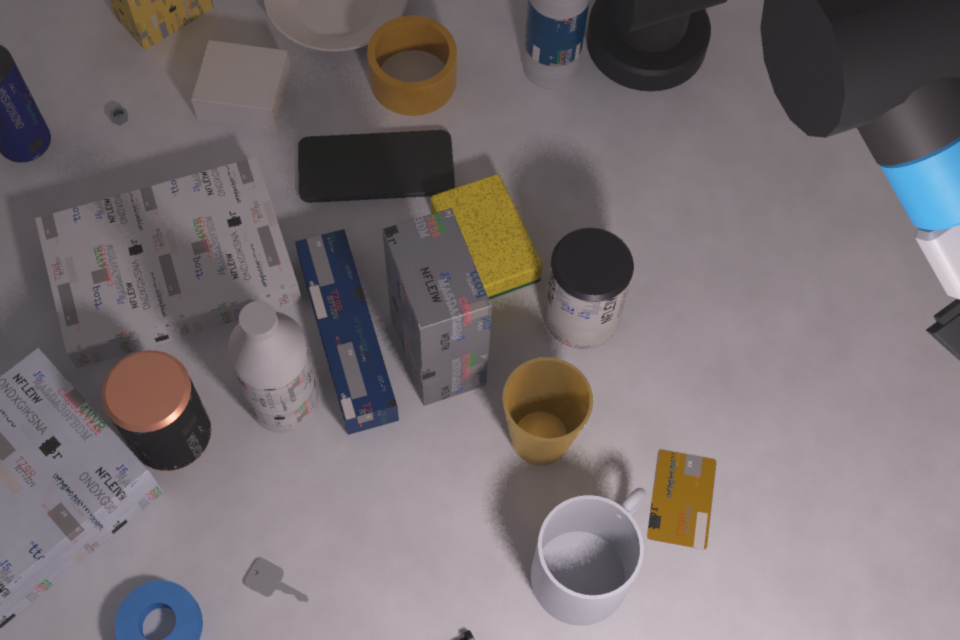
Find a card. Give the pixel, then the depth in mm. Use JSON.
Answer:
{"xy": [682, 499], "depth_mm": 1145}

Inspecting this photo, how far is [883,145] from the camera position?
30.61 inches

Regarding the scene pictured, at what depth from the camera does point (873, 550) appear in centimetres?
113.0

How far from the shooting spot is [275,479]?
114.6cm

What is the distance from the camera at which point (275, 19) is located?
1.337 m

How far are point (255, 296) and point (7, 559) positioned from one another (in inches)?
12.42

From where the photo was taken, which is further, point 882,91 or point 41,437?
point 41,437

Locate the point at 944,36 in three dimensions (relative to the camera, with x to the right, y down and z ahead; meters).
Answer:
(0.268, -0.164, 0.733)

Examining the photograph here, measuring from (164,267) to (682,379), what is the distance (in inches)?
19.65

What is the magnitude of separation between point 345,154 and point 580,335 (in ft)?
1.022

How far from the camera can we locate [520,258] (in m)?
1.211

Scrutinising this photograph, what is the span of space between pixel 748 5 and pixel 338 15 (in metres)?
0.446

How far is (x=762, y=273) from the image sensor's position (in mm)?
1246

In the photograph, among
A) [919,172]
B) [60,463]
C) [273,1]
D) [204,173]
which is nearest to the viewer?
[919,172]

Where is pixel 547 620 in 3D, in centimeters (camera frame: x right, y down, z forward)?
(5.8, 26.0, 109.7)

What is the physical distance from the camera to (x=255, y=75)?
1.286 m

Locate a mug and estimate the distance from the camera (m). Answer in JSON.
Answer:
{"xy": [587, 557], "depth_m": 1.118}

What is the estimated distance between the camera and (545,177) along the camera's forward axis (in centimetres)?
128.7

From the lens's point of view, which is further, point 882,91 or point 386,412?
point 386,412
